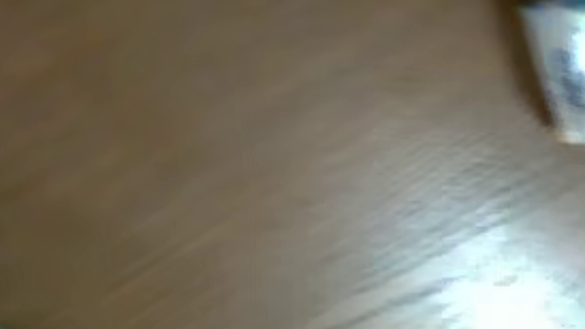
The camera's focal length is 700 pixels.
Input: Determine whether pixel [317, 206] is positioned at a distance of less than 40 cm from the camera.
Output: yep
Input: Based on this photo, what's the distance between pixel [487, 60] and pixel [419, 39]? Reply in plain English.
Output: From pixel [487, 60] to pixel [419, 39] it is 3.0 cm.
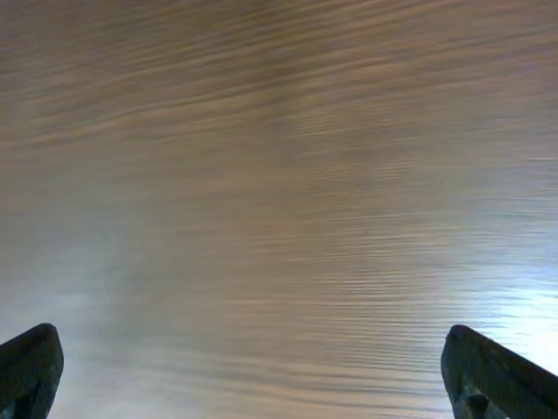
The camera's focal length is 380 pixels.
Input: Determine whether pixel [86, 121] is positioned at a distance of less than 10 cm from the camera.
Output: nope
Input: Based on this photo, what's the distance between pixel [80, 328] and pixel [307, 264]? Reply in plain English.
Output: From pixel [80, 328] to pixel [307, 264] it is 17.5 cm.
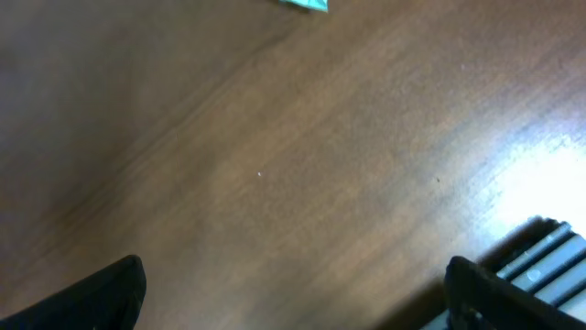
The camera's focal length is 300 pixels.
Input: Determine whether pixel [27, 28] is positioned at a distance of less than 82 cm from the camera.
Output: yep
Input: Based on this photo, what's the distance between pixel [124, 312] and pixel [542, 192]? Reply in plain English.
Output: From pixel [124, 312] to pixel [542, 192] it is 35.6 cm.
